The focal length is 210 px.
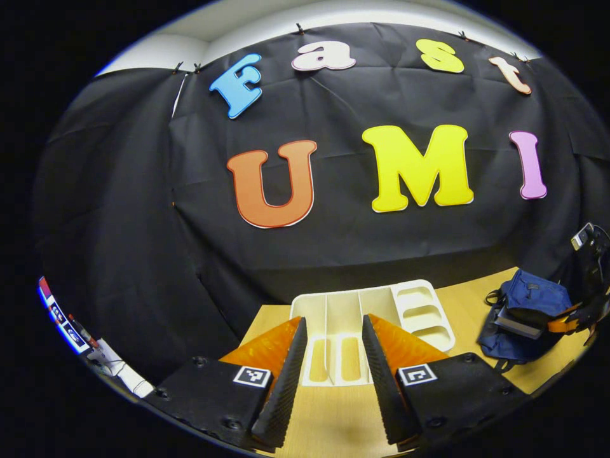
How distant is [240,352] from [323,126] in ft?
1.974

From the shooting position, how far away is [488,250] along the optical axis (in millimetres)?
471

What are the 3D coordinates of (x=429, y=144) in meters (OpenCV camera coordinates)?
(0.337, -0.279, 0.449)

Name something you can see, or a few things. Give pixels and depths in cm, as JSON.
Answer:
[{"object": "empty white bookshelf", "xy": [344, 315], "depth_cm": 44.8}]

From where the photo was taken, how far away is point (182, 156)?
0.636 metres

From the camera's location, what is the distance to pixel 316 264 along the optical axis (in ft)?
1.978

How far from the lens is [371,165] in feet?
1.684

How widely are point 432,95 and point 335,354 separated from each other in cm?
86.7

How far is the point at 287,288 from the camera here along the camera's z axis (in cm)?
65.7

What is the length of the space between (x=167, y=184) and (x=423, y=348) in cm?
87.7

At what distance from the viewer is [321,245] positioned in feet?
1.931

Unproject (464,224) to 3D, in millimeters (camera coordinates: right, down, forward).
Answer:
(480, -18, 482)

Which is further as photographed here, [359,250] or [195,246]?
[195,246]

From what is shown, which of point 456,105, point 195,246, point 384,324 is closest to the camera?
point 384,324

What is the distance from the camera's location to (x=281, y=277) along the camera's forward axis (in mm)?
646

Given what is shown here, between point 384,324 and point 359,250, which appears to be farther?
point 359,250

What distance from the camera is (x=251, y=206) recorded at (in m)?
0.609

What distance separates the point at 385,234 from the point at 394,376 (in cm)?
52.7
